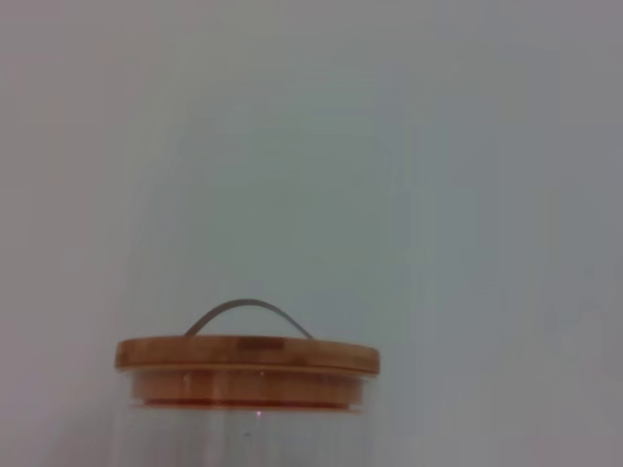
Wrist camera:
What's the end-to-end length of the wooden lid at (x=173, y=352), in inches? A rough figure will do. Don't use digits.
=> five inches
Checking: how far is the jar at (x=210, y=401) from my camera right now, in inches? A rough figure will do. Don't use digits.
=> eleven inches
